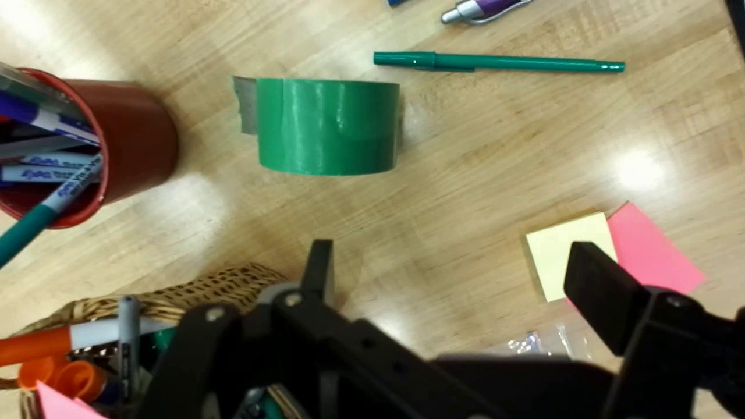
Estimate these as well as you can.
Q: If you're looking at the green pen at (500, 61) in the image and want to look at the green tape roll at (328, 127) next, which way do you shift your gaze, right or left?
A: left
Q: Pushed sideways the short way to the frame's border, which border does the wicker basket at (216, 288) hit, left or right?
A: left
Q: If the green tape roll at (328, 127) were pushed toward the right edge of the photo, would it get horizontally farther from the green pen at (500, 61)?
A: no
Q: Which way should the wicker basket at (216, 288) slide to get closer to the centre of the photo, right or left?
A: right
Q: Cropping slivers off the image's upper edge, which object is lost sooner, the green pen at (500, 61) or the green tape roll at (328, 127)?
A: the green pen
